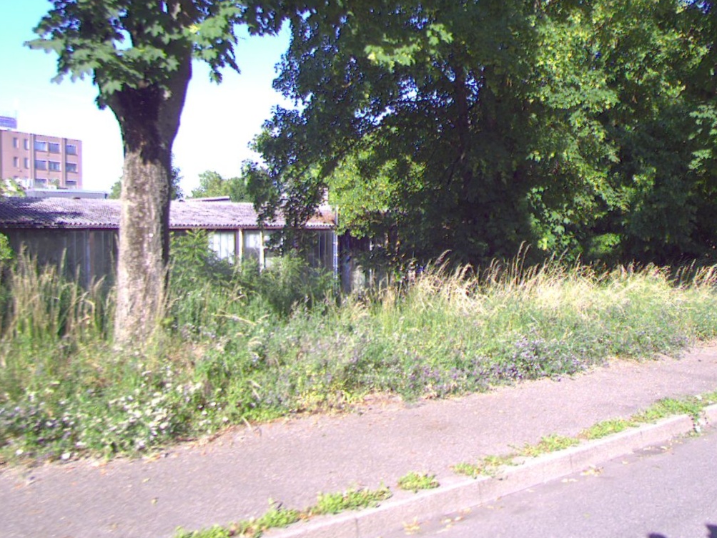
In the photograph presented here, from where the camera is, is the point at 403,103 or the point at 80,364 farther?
the point at 403,103

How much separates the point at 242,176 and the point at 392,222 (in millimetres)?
4991

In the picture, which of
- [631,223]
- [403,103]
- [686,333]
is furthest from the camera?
[631,223]

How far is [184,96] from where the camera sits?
6.03 meters

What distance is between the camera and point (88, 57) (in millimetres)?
5207

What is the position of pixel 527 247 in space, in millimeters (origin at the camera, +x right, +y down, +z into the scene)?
(3575, -445, 14826)

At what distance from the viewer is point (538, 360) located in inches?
300

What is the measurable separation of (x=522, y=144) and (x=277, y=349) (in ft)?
28.2

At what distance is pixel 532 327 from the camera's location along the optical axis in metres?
8.78

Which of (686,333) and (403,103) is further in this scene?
(403,103)

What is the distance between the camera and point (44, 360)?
222 inches

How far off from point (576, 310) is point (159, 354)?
19.9 ft

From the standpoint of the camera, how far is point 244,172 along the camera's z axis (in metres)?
15.5

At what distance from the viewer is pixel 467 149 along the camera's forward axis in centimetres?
1572

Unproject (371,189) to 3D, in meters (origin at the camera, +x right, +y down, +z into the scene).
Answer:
(0.59, -3.40, 31.73)

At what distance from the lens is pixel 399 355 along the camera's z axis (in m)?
7.29

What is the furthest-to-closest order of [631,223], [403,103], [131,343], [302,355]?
[631,223], [403,103], [302,355], [131,343]

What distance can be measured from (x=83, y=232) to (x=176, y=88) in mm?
22380

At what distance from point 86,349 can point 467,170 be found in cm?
1127

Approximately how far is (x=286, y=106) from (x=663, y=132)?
18214mm

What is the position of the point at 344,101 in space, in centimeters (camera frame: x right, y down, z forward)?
(-28, -319, 1403)

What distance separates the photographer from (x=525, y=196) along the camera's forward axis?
1441 cm

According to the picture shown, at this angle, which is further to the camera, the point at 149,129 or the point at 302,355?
the point at 302,355
